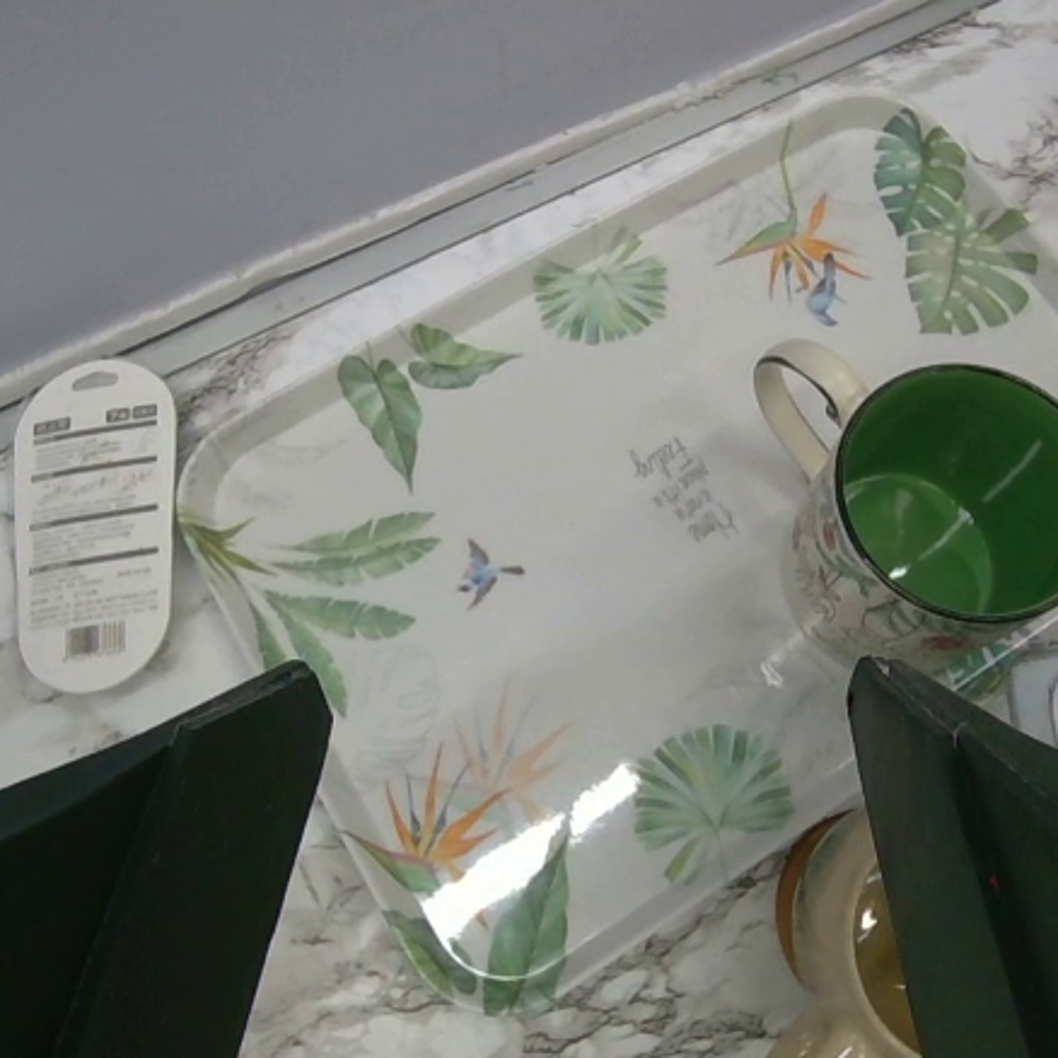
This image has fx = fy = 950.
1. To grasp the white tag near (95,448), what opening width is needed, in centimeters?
Close to 7.6 cm.
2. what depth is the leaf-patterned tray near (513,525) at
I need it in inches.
It's roughly 17.9 in from the lens.
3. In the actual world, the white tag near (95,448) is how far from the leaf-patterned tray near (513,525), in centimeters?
Approximately 20.6 cm.
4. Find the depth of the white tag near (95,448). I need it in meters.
Depth: 0.455 m.
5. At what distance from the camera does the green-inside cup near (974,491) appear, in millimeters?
426 mm or so.
